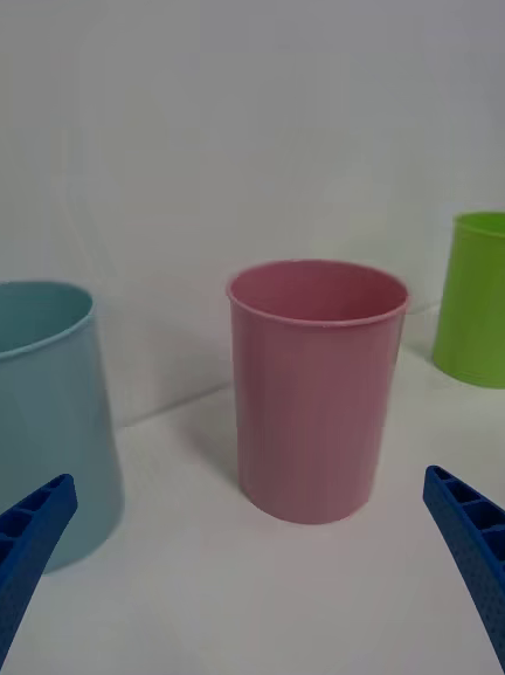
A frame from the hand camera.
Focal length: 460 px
hey which is further back, the spot at (346, 425) or the spot at (420, 500)
Reply in plain English.
=> Of the spot at (346, 425) and the spot at (420, 500), the more distant from the viewpoint is the spot at (420, 500).
Pick the farther one: the spot at (115, 570) or the spot at (396, 489). Reply in plain English.
=> Of the spot at (115, 570) and the spot at (396, 489), the one farther from the camera is the spot at (396, 489).
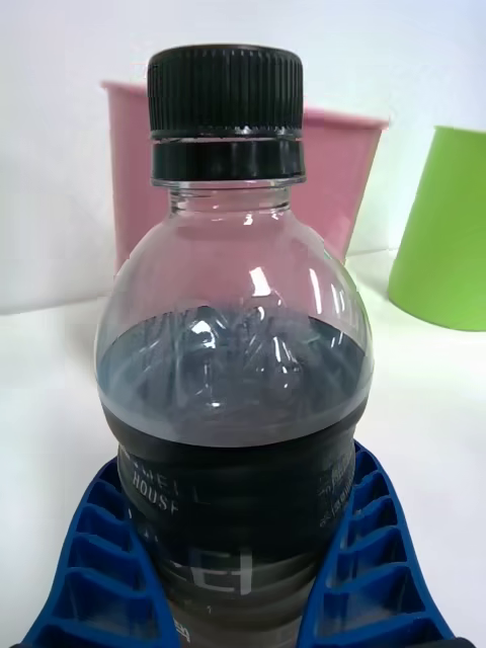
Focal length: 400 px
hey which is further back, the spot at (318, 223) or the spot at (382, 80)
Reply in plain English.
=> Of the spot at (318, 223) and the spot at (382, 80), the more distant from the viewpoint is the spot at (382, 80).
Pick the farther one: the spot at (420, 260) or the spot at (214, 13). Reply in plain English.
=> Of the spot at (420, 260) and the spot at (214, 13), the one farther from the camera is the spot at (420, 260).
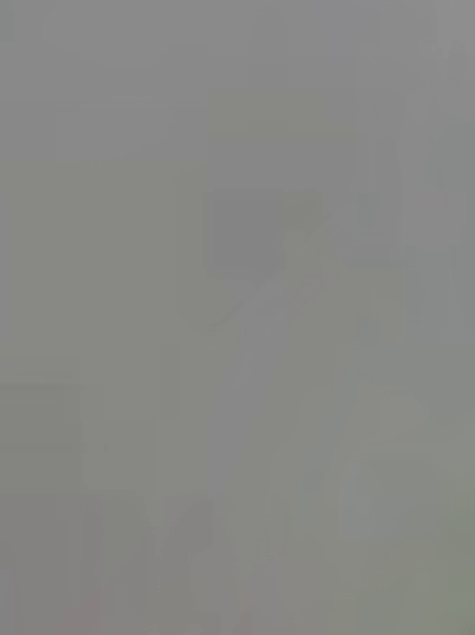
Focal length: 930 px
hey which is further back, the spot at (226, 617) or the spot at (83, 59)
Reply in plain English.
=> Of the spot at (226, 617) and the spot at (83, 59), the more distant from the viewpoint is the spot at (226, 617).
Pick the farther one: the spot at (323, 74) or the spot at (417, 586). Reply in plain English.
=> Of the spot at (323, 74) and the spot at (417, 586), the one farther from the camera is the spot at (417, 586).
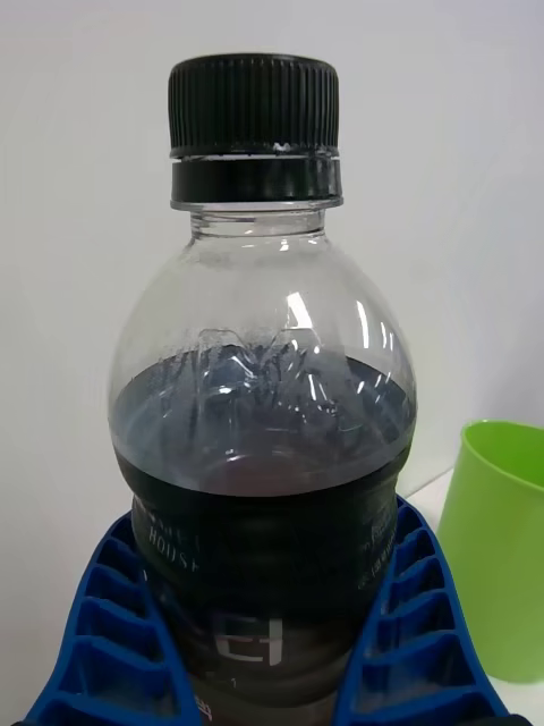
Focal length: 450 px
hey which is further back, the spot at (508, 174) or the spot at (71, 272)
Reply in plain English.
=> Of the spot at (508, 174) and the spot at (71, 272), the more distant from the viewpoint is the spot at (508, 174).
Pick the farther one: the spot at (95, 530) or the spot at (84, 307). Reply in plain English.
=> Of the spot at (95, 530) and the spot at (84, 307), the one farther from the camera is the spot at (95, 530).
